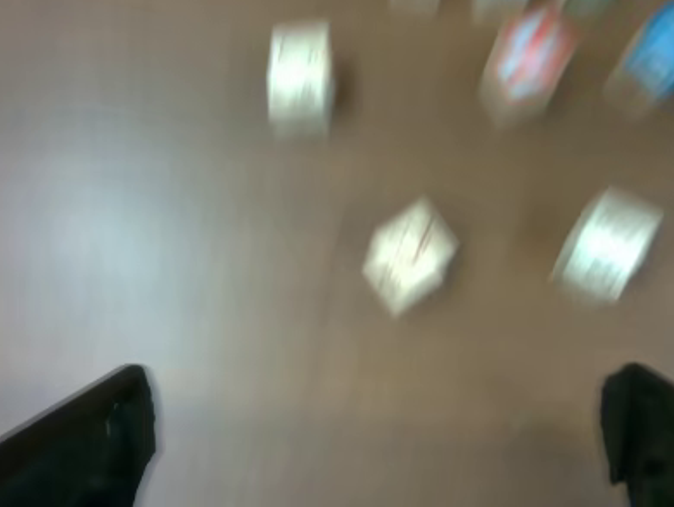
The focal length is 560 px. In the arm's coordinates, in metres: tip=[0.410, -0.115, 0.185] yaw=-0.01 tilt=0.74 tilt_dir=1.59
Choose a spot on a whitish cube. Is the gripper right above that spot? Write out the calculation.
Whitish cube: pixel (607, 244)
Where the gripper would land: (396, 374)
Offset right in the image: about 0.099 m
Offset up in the image: about 0.060 m
Image right, in the arm's axes = (cos(yaw), sin(yaw)) = (cos(-0.01), sin(-0.01)) = (1.000, -0.010)
Image up, in the arm's axes = (-sin(yaw), cos(yaw)) = (0.010, 1.000)
Move = offset right * image right + offset up * image up = 0.099 * (1.000, -0.010) + 0.060 * (0.010, 1.000) = (0.100, 0.059) m
New position = tip + move = (0.410, -0.115) + (0.100, 0.059) = (0.510, -0.056) m
Distance to move = sqrt(0.100^2 + 0.059^2) = 0.116 m
Lined up (within 0.02 m)? 0.116 >= 0.02, so no
